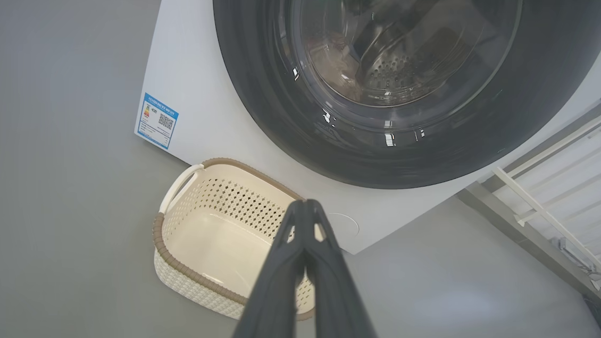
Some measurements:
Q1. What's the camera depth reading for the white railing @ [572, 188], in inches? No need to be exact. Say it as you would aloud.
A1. fifty-two inches

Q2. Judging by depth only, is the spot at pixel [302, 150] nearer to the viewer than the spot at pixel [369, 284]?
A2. yes

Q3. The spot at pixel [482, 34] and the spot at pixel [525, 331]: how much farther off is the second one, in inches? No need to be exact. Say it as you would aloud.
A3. twenty-four inches

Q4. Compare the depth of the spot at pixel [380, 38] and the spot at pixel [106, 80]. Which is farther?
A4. the spot at pixel [106, 80]

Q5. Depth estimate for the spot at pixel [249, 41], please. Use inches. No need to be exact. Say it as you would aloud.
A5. thirteen inches

